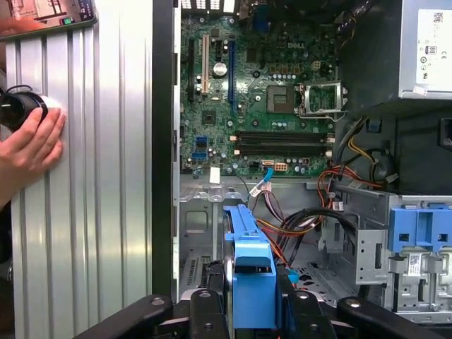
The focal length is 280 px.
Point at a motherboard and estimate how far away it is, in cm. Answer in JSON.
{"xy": [245, 72], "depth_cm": 42.6}
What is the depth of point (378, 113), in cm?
39.4
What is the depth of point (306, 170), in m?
0.438
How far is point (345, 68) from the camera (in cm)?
41.9
